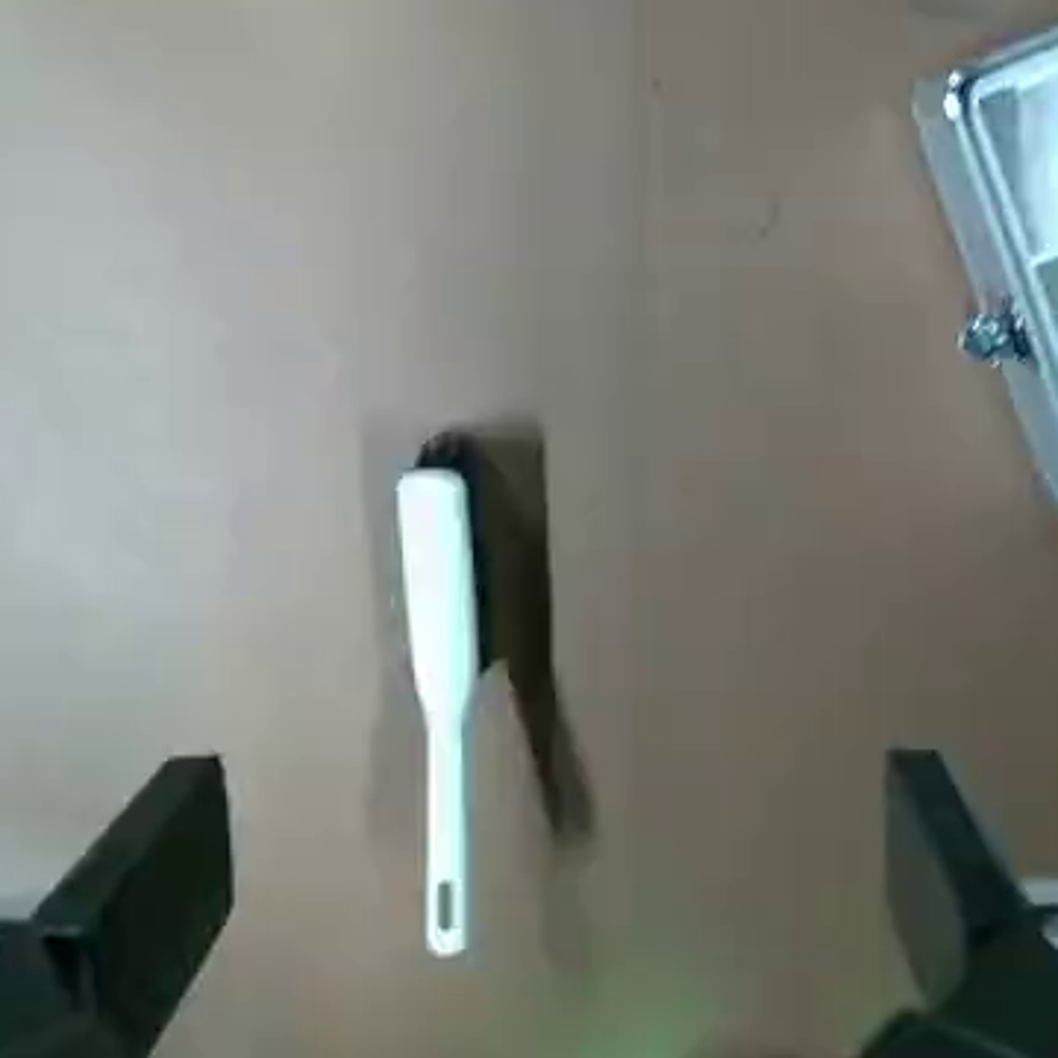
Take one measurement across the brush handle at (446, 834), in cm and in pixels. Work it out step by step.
True size ≈ 13.0 cm
Endpoints: (446, 727), (446, 956)
Size in the image = 956 − 727 = 229 px
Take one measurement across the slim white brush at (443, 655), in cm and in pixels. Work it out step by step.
True size ≈ 27.2 cm
Endpoints: (430, 468), (464, 943)
Size in the image = √((464 − 430)² + (943 − 468)²) = 476 px
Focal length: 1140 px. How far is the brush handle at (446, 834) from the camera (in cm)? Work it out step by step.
Depth = focal length × true size ÷ size in the image = 1140 × 13.0 ÷ 229 = 64.7 cm
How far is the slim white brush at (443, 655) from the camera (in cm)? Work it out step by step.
Depth = focal length × true size ÷ size in the image = 1140 × 27.2 ÷ 476 = 65.1 cm
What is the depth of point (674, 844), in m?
0.71
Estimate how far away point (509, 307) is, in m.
0.66
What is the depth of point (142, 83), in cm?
65.0
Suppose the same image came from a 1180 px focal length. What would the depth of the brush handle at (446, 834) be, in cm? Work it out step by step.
Depth = focal length × true size ÷ size in the image = 1180 × 13.0 ÷ 229 = 67.0 cm
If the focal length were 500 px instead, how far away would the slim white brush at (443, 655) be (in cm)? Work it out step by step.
Depth = focal length × true size ÷ size in the image = 500 × 27.2 ÷ 476 = 28.6 cm
